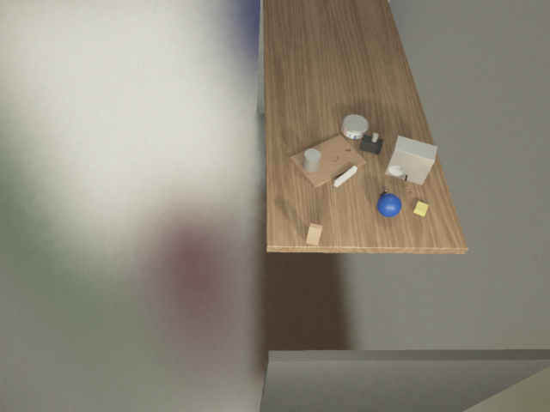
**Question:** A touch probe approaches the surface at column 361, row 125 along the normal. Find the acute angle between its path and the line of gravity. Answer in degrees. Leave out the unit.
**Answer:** 2

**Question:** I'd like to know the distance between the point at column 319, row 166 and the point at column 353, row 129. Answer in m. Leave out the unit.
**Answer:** 0.182

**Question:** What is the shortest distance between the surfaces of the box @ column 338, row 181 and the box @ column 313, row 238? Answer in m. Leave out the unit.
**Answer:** 0.197

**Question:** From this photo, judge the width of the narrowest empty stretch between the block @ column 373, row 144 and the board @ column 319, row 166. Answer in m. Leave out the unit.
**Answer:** 0.019

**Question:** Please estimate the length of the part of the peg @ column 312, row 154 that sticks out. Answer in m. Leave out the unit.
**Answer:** 0.051

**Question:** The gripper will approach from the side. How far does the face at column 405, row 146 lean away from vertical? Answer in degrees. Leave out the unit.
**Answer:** 90

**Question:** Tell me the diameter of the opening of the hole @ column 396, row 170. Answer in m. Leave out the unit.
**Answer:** 0.043

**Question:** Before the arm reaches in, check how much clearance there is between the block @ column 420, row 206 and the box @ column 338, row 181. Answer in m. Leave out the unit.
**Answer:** 0.198

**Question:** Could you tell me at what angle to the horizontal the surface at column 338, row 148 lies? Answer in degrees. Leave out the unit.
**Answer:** 0

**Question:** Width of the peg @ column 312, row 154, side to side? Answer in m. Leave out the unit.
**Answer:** 0.048

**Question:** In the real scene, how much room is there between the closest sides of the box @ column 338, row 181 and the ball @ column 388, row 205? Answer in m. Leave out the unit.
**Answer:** 0.119

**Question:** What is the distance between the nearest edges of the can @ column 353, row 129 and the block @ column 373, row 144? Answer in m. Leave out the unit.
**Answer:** 0.013

